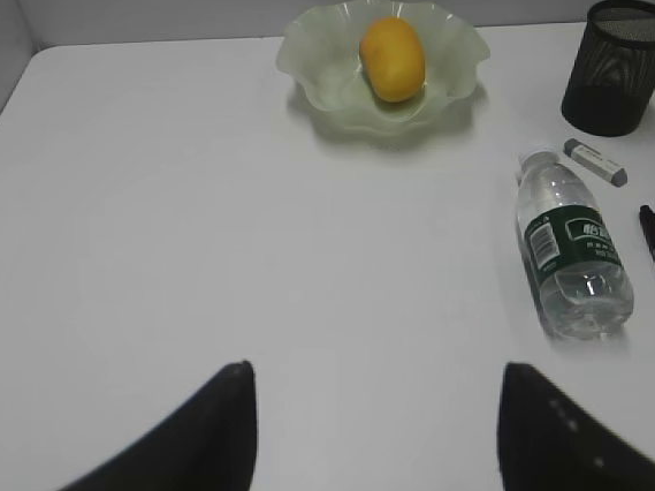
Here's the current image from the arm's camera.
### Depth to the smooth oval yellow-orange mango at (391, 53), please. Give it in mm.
563 millimeters

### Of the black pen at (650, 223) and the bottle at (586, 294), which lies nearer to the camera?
The bottle

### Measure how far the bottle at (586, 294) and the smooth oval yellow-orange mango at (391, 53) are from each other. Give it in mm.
315 millimeters

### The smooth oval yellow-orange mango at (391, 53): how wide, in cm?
6.0 centimeters

